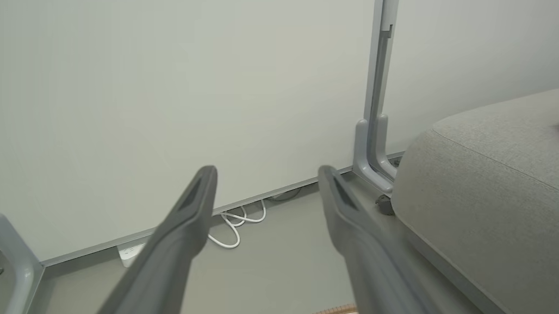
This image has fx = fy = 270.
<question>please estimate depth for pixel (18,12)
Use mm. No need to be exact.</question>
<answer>420</answer>
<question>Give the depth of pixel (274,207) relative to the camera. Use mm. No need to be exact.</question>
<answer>871</answer>
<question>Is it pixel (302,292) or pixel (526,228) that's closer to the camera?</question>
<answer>pixel (526,228)</answer>
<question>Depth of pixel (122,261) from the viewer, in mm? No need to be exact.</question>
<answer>695</answer>
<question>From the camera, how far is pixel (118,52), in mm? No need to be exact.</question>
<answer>506</answer>
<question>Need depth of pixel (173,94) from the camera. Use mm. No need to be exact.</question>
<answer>581</answer>
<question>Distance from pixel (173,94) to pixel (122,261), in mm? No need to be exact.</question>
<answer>468</answer>
